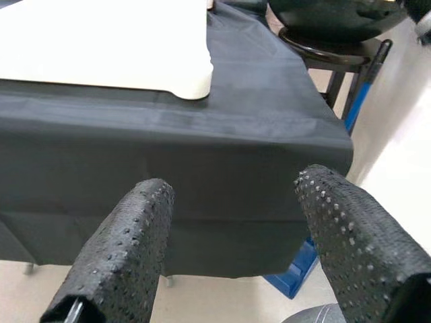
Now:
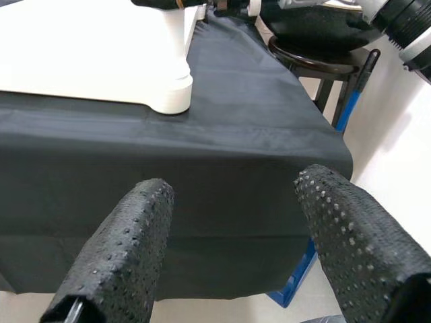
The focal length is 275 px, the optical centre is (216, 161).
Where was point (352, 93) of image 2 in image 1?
[363, 85]
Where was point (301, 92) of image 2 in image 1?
[307, 82]
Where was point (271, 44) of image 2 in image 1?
[281, 35]
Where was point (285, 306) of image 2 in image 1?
[291, 297]
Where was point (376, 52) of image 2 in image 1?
[388, 42]
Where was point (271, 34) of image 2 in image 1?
[282, 26]
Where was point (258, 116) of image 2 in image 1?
[263, 105]
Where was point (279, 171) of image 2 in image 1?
[281, 158]
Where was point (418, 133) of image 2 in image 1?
[430, 126]
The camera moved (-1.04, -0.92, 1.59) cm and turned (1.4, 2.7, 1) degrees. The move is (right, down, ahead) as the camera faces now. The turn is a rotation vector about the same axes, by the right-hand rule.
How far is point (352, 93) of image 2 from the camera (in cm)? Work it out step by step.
In image 1: (363, 85)
Lens distortion: small
With the camera's turn undone = (363, 85) rotated by (-1.4, -2.7, -1) degrees = (345, 92)
Shift in x = 345 - 352 = -7 px, too small to triangulate
Estimated depth ≈ 64.6 cm
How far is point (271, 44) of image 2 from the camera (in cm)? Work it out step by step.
In image 1: (281, 35)
Lens distortion: small
With the camera's turn undone = (281, 35) rotated by (-1.4, -2.7, -1) degrees = (265, 43)
Shift in x = 265 - 271 = -6 px, too small to triangulate
Estimated depth ≈ 63.3 cm
